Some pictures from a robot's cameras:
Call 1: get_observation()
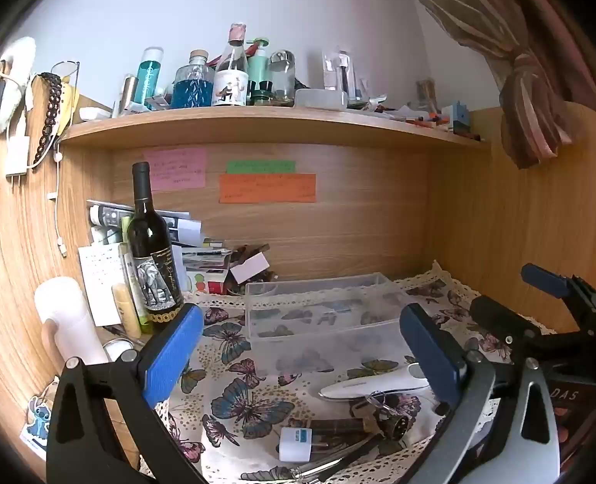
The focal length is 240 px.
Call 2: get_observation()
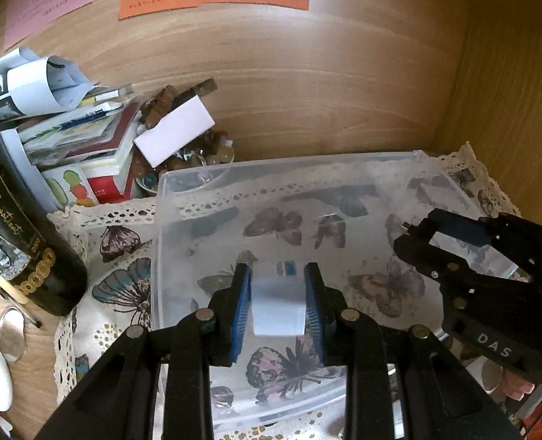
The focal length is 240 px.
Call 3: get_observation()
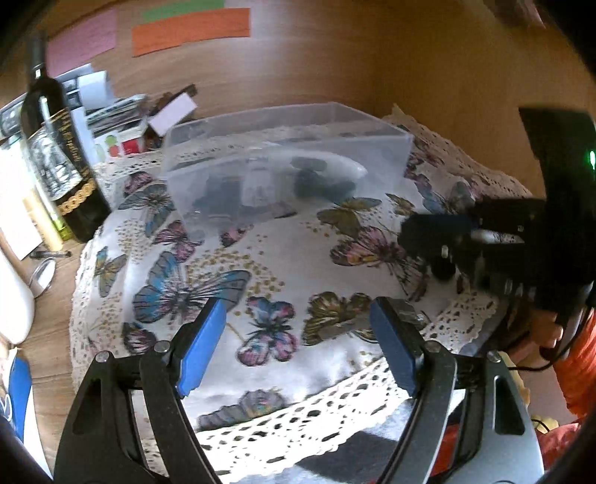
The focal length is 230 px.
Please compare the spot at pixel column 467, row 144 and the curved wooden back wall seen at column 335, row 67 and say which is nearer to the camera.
The spot at pixel column 467, row 144
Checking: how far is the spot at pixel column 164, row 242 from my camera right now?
18.6 cm
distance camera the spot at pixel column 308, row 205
22.8 cm
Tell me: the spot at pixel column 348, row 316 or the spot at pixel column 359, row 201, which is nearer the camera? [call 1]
The spot at pixel column 348, row 316
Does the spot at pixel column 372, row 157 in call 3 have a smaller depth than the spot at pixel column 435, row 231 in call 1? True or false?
True
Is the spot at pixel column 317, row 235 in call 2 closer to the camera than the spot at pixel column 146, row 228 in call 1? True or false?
True
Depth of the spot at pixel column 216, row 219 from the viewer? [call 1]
48.0 cm
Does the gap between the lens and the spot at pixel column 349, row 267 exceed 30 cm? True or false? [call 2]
False
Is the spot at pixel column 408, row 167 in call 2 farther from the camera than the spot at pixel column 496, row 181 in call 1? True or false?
False
